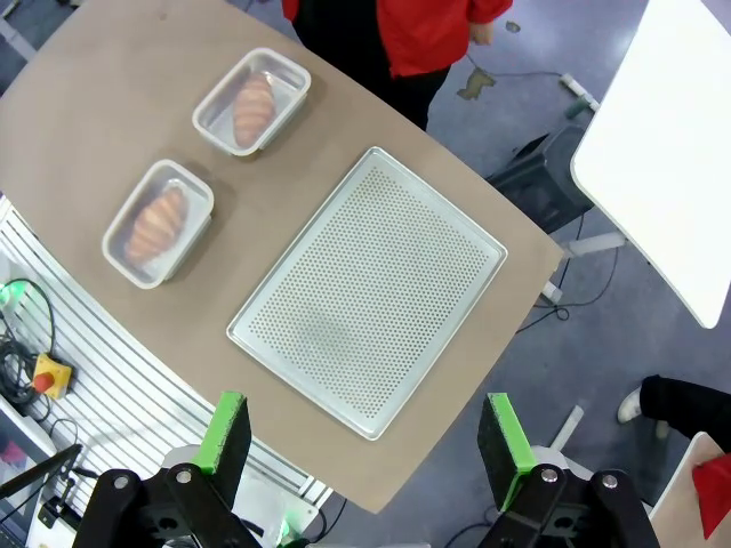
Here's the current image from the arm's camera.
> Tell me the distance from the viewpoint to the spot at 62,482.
26.9 inches
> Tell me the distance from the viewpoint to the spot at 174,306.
25.2 inches
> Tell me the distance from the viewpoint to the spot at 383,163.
27.4 inches
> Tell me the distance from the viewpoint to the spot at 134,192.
23.0 inches
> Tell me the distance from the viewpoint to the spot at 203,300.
25.5 inches
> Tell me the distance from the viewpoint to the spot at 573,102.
69.5 inches
